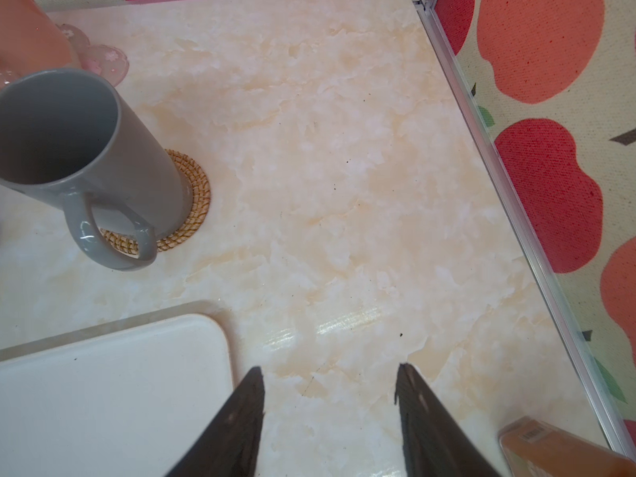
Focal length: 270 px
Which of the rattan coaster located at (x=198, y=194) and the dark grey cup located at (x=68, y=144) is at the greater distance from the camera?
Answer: the rattan coaster
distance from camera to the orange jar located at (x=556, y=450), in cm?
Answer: approximately 18.8 centimetres
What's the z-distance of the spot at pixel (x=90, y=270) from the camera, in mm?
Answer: approximately 261 millimetres
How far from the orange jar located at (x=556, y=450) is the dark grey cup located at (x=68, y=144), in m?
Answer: approximately 0.411 metres
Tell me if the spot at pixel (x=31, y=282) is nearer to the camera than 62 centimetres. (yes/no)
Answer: yes
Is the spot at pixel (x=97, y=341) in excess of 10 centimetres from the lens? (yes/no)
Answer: yes
